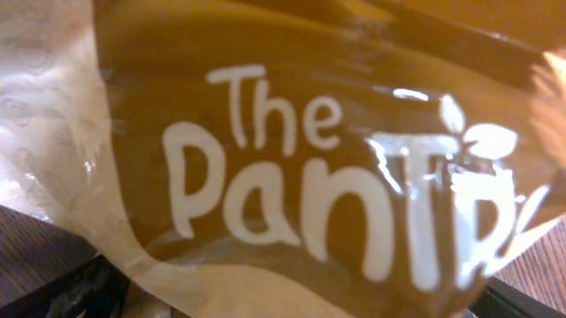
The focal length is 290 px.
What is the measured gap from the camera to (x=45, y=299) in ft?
0.201

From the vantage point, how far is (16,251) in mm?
108

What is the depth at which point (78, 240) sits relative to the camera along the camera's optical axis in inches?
4.25

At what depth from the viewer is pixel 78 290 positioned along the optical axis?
0.214 ft

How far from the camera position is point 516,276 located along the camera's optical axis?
12.1 cm

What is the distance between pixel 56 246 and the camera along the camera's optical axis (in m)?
0.108

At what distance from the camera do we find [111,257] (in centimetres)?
8.1

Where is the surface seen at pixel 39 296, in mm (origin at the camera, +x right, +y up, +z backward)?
(-52, -30, -62)

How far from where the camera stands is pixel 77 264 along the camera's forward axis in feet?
0.360

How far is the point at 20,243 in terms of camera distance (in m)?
0.108
